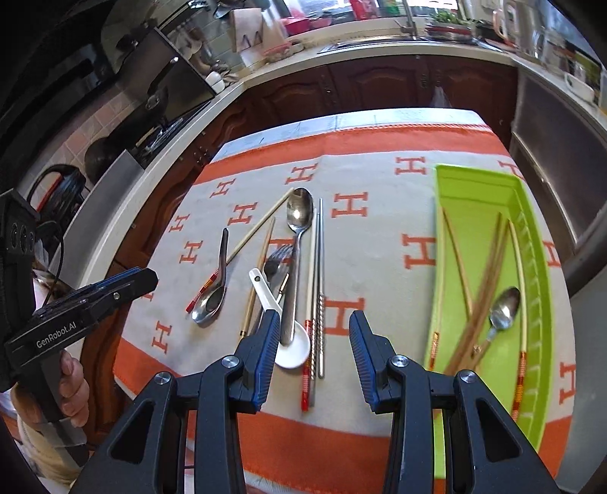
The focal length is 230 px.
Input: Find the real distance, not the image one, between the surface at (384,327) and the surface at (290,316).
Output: 9.4cm
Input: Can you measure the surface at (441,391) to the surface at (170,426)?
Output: 8.7cm
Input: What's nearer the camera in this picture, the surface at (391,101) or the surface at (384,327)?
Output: the surface at (384,327)
